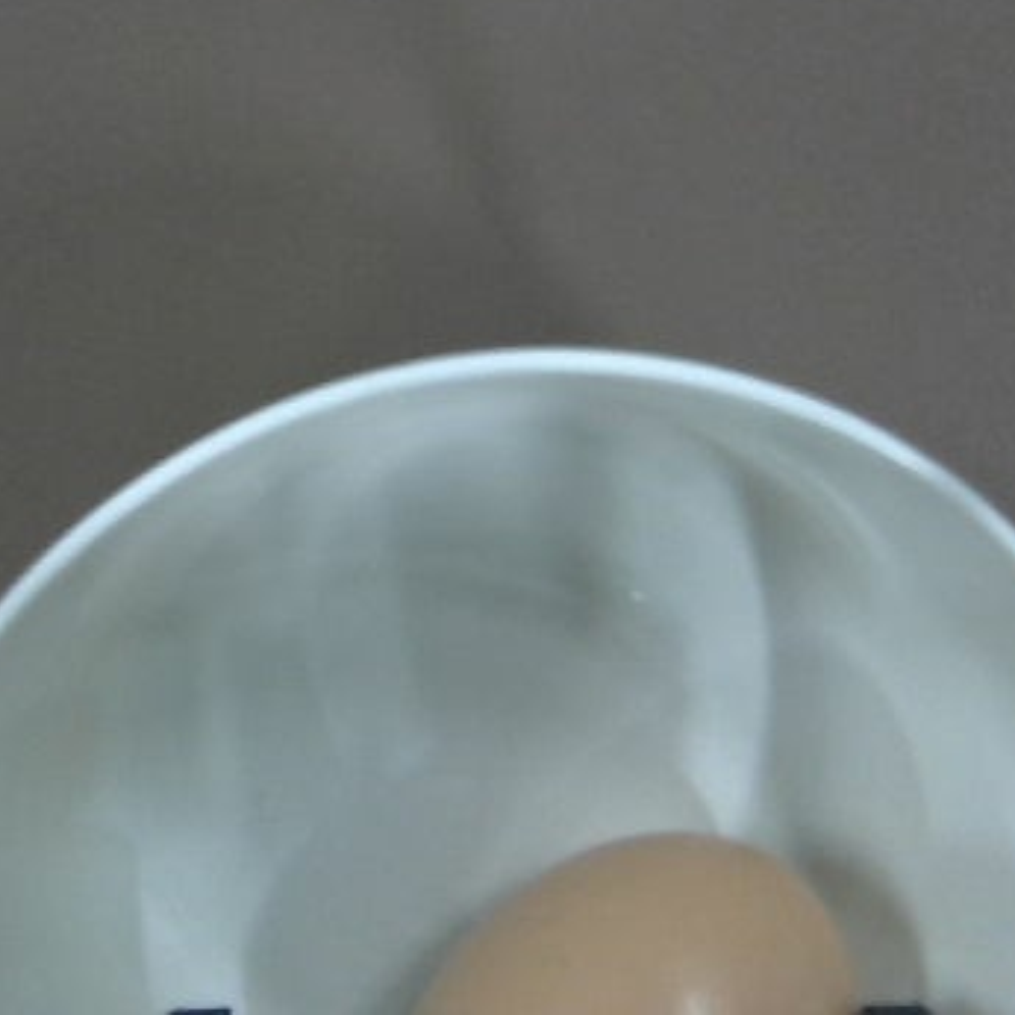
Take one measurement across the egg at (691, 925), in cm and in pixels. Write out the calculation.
Physical size ≈ 4.1 cm
Edges: (478, 925), (834, 925)
Size in the image = 834 - 478 = 356 px
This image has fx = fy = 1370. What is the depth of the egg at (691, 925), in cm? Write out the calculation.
Distance from the camera = focal length × physical size / size in the image = 1370 × 4.1 / 356 = 15.8 cm
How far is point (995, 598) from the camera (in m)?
0.14
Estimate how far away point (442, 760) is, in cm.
16.7
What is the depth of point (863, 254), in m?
0.17
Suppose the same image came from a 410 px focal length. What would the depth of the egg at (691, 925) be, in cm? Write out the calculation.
Distance from the camera = focal length × physical size / size in the image = 410 × 4.1 / 356 = 4.7 cm
